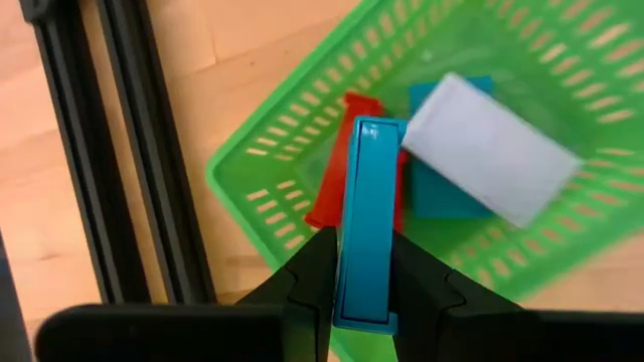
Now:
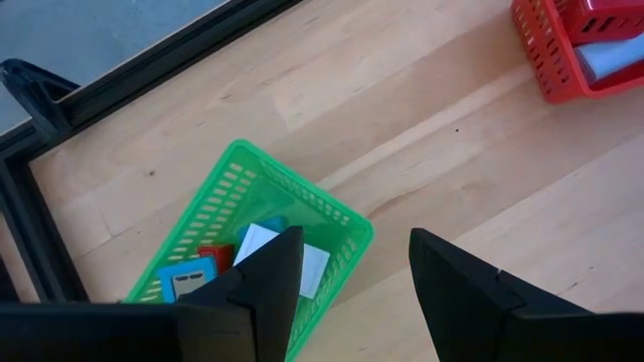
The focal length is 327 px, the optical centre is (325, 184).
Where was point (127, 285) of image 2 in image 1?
[224, 133]
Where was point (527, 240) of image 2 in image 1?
out of view
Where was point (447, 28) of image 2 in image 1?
out of view
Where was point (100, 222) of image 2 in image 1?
[204, 39]
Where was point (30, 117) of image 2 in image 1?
out of view
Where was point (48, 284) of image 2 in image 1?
[134, 103]
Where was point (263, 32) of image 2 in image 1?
out of view
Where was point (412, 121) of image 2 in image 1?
out of view
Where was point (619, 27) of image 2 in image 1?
out of view
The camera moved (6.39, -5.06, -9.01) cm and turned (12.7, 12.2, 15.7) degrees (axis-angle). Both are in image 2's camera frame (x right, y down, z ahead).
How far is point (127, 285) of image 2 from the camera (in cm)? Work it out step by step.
In image 1: (224, 133)
Lens distortion: small
Corrected for the turn = (224, 133) rotated by (-12.7, -12.2, -15.7) degrees = (141, 246)
Parallax in y = 246 - 285 = -39 px
Pixels from centre = 246 - 184 = 62 px
Depth = (focal length × move down - pixels from centre × move ahead) / parallax = (327 × (-5.06) - 62 × (-9.01)) / (-39) = (-1654.62 - (-558.62)) / (-39) = -1096 / (-39) = 28.1 cm
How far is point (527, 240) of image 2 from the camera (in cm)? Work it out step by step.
In image 1: out of view, so can't triangulate
Depth ≈ 25.3 cm
